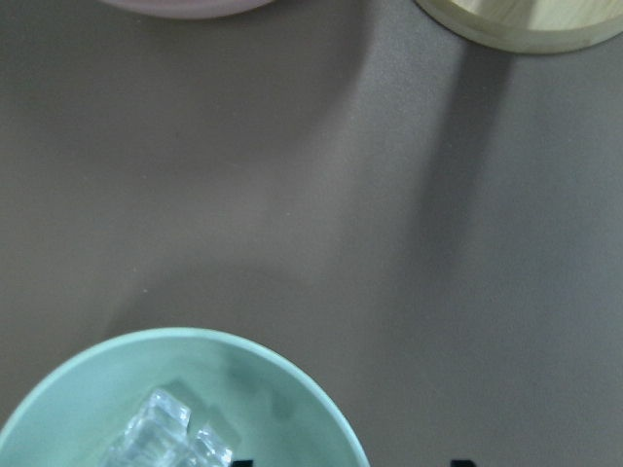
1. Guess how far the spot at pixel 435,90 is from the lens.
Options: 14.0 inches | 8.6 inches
8.6 inches
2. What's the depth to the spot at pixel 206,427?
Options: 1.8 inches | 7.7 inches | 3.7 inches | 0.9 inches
7.7 inches
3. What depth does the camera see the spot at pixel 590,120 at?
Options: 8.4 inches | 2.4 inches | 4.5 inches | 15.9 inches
8.4 inches
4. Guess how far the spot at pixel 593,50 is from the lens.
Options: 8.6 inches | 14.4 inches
8.6 inches
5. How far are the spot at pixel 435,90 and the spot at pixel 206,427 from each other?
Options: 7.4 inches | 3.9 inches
7.4 inches
